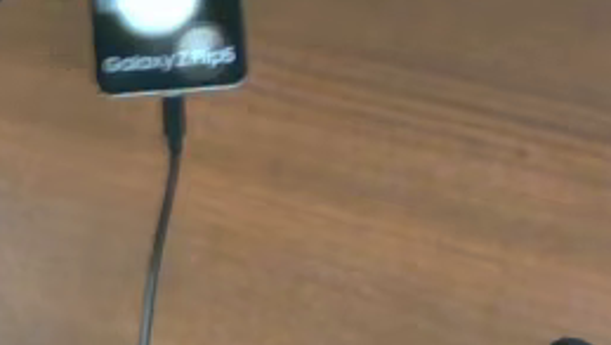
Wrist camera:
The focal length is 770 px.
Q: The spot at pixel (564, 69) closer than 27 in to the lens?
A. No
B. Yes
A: B
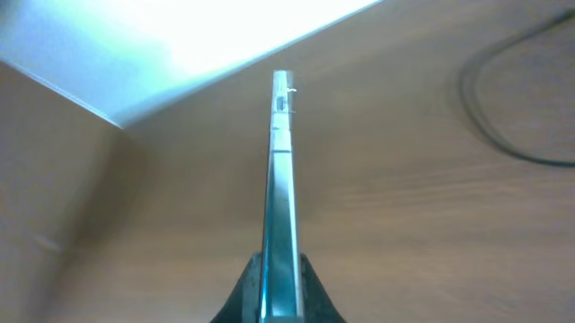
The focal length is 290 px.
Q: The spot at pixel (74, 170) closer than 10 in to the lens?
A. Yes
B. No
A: B
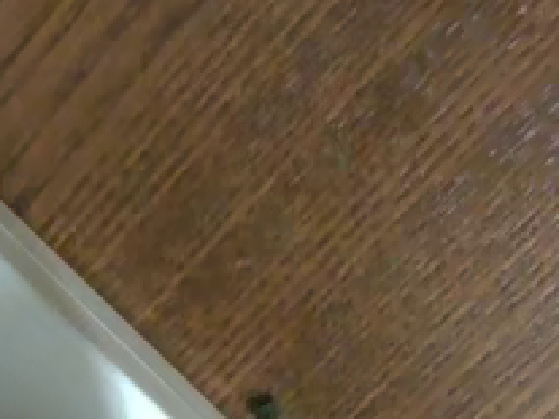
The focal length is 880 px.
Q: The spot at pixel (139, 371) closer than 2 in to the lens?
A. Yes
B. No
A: B
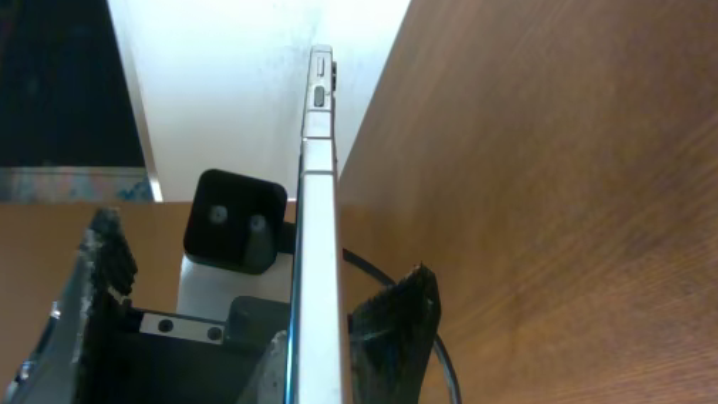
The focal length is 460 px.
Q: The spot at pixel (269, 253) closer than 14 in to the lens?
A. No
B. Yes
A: B
